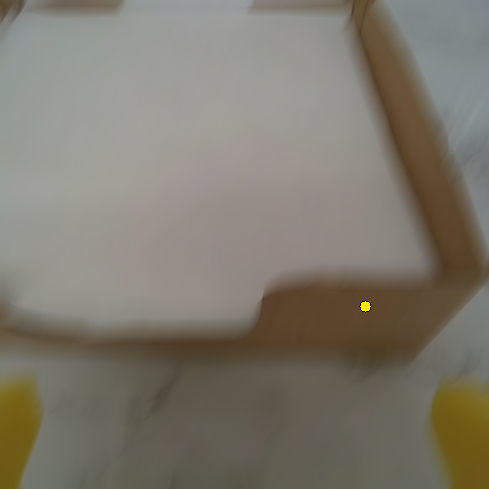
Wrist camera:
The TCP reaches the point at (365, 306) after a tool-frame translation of 3.9 cm right, 0.5 cm up and 3.1 cm forward.
